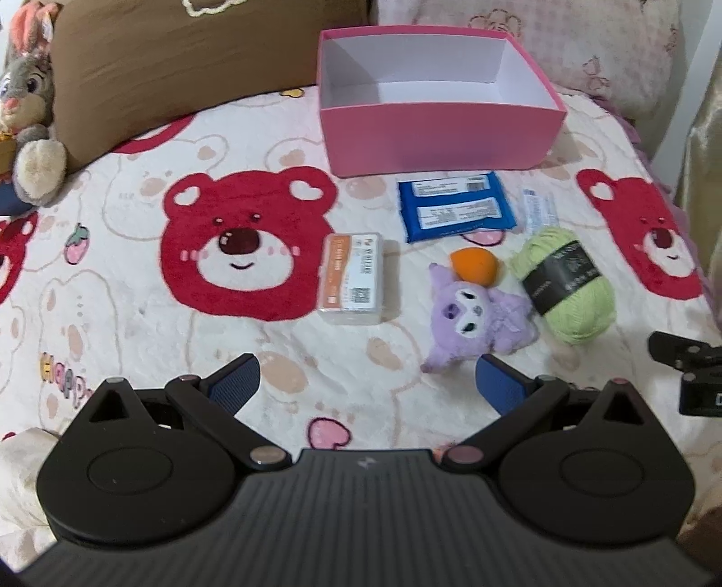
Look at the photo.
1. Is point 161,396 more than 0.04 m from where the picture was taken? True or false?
true
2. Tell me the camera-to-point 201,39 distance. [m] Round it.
0.37 m
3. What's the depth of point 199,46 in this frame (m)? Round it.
0.38 m
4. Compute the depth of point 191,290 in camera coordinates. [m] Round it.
0.35 m
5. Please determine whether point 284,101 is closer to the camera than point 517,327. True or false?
false
